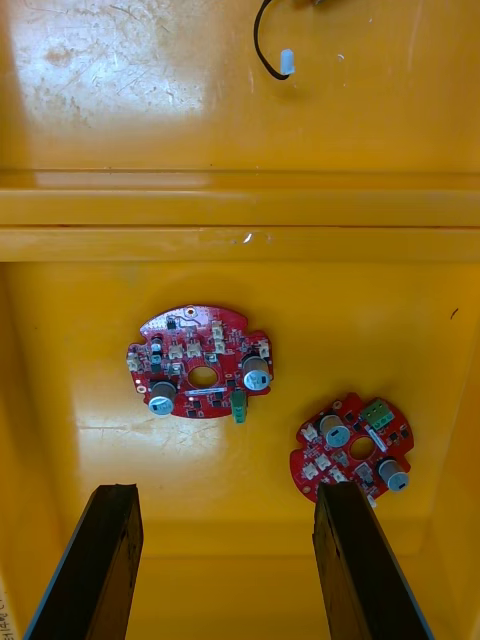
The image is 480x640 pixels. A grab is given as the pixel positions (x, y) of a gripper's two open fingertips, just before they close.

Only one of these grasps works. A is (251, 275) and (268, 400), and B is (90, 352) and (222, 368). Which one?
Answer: A

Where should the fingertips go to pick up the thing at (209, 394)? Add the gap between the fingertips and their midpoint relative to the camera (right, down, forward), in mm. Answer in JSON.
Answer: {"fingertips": [[151, 301], [175, 423]], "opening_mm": 90, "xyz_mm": [-43, 36, 256]}

